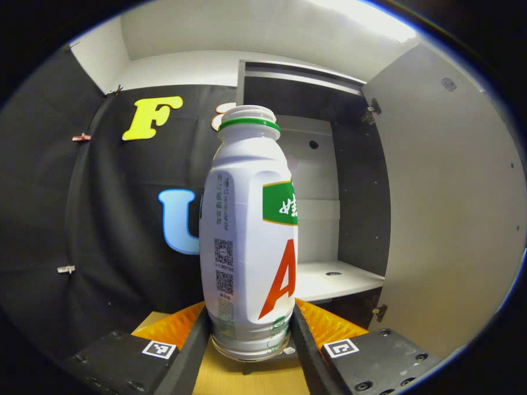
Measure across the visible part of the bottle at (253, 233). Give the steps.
Real size ≈ 5.5 cm
Opposite edges: (199, 233), (297, 233)
Size in the image = 297 - 199 = 98 px
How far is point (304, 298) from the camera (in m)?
0.31
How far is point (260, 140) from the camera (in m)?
0.10
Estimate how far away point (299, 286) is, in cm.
38.1
